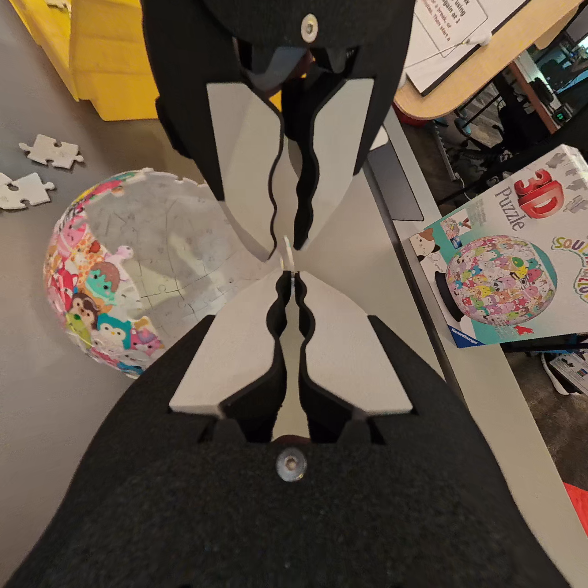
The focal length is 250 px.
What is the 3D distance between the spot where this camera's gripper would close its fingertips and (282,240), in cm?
16.4

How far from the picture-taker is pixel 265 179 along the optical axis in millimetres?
109

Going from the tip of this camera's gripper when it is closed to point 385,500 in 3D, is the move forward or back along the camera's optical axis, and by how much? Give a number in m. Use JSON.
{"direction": "back", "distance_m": 0.098}

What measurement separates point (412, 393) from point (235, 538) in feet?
0.169

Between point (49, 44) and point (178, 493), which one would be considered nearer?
point (178, 493)

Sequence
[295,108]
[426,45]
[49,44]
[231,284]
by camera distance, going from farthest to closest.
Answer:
[426,45]
[49,44]
[231,284]
[295,108]

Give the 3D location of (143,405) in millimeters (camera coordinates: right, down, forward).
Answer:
(-38, 28, 63)

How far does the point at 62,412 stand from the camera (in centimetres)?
16.6

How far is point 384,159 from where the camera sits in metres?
0.466

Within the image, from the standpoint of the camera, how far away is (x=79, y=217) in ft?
0.342

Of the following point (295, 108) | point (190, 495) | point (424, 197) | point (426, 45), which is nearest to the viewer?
point (190, 495)

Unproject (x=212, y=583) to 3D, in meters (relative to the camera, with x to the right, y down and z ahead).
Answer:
(-0.012, 0.042, 0.036)

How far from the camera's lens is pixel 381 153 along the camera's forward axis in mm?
468

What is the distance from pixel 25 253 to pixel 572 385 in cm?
274.0

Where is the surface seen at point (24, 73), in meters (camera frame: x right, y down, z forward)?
(-0.246, -0.202, 0.225)

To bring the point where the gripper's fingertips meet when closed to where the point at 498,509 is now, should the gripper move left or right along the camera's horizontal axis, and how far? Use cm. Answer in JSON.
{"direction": "right", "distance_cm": 3.9}

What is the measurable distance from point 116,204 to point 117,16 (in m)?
0.177

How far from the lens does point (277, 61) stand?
0.102 m

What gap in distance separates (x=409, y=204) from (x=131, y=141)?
427 mm

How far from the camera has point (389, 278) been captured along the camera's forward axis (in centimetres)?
36.2

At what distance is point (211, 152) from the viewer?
0.093 metres

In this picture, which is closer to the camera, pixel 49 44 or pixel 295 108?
pixel 295 108

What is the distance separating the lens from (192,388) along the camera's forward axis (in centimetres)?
6.7

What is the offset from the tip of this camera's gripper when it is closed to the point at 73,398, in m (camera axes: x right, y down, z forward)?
(-0.152, 0.083, 0.028)

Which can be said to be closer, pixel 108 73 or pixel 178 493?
pixel 178 493

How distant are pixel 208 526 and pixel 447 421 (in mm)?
56

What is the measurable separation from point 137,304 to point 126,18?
0.742 ft
